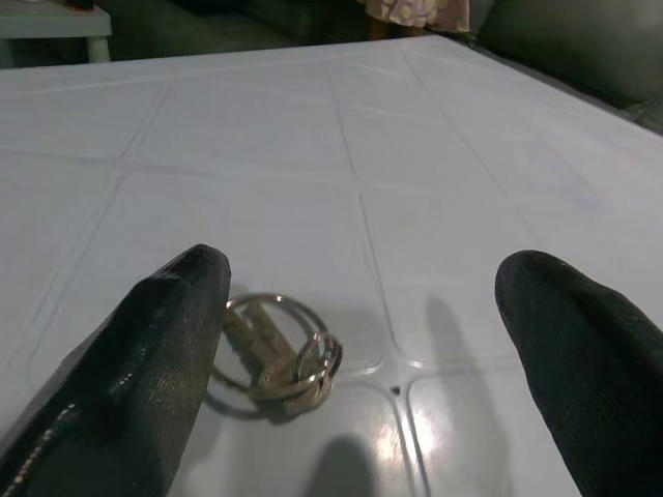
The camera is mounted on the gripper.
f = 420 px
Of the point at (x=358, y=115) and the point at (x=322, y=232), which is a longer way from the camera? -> the point at (x=358, y=115)
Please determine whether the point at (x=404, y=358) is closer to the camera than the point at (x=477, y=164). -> yes
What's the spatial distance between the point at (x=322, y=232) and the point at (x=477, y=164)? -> ~17.4 centimeters
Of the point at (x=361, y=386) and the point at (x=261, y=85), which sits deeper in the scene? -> the point at (x=261, y=85)
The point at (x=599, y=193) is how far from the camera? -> ~34.7 centimeters
